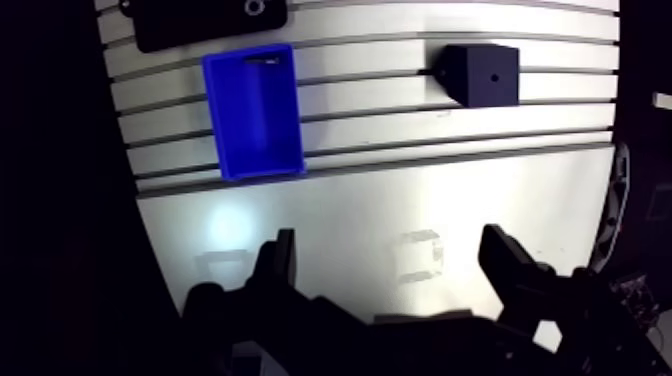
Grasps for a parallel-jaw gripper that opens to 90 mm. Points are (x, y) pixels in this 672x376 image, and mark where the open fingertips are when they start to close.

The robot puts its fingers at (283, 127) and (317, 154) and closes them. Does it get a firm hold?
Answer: Yes

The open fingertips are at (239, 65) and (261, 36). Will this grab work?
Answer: No

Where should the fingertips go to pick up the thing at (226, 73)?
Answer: [[272, 90], [315, 85]]

